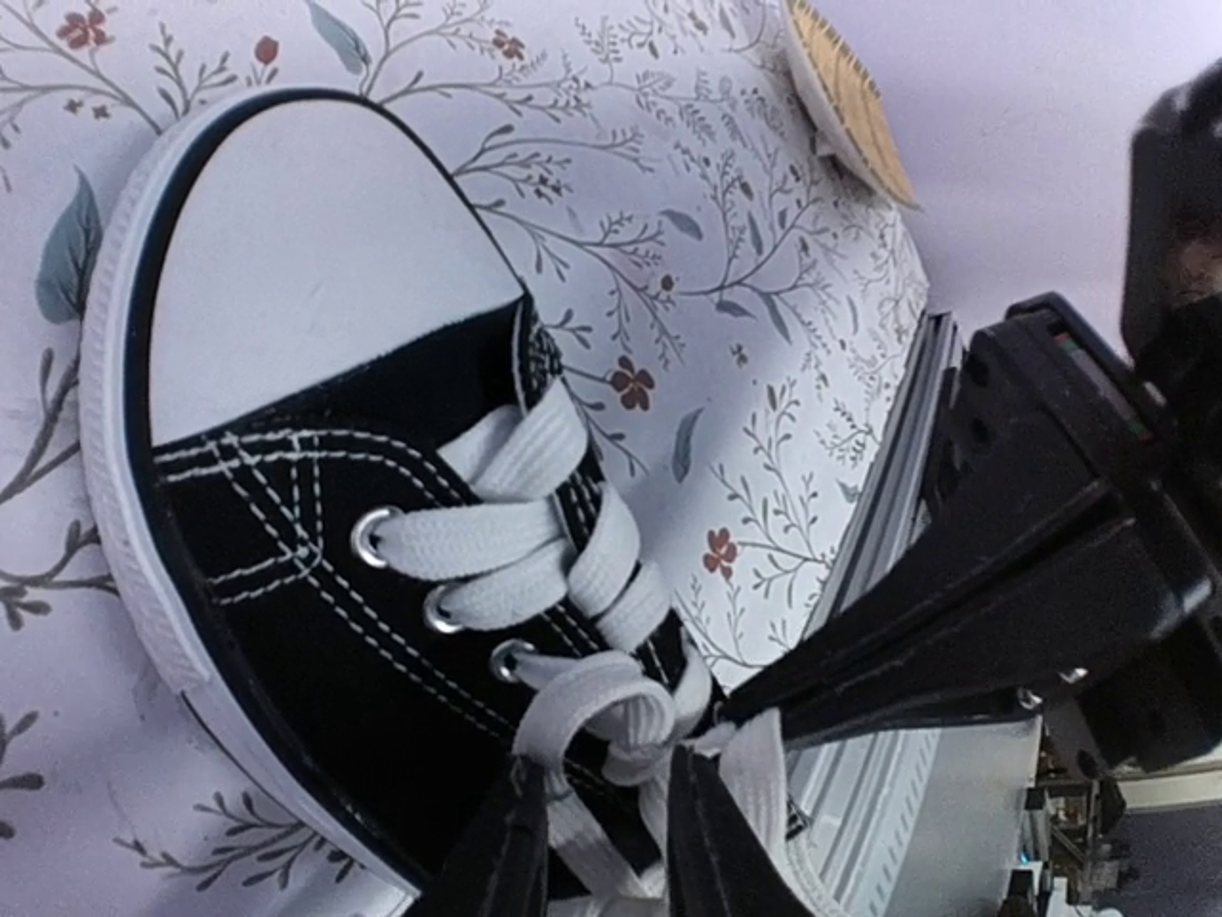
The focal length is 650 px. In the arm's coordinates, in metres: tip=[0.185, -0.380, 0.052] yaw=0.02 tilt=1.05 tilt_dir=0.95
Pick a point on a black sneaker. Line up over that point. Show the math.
Black sneaker: pixel (371, 539)
Going straight down, the gripper lands at: (607, 779)
Gap right in the picture ≈ -0.035 m
Gap up in the picture ≈ 0.036 m
Picture right, in the arm's axes = (cos(yaw), sin(yaw)) = (cos(0.02), sin(0.02)) = (1.000, 0.020)
Picture up, in the arm's axes = (-sin(yaw), cos(yaw)) = (-0.020, 1.000)
Move = gap right × picture right + gap up × picture up = -0.035 × (1.000, 0.020) + 0.036 × (-0.020, 1.000) = (-0.036, 0.035) m
Target = tip + move = (0.185, -0.380) + (-0.036, 0.035) = (0.149, -0.345) m
Length of the move = √((-0.036)² + 0.035²) = 0.050 m
Lined up before moving (within 0.02 m)? 0.050 ≥ 0.02, so no
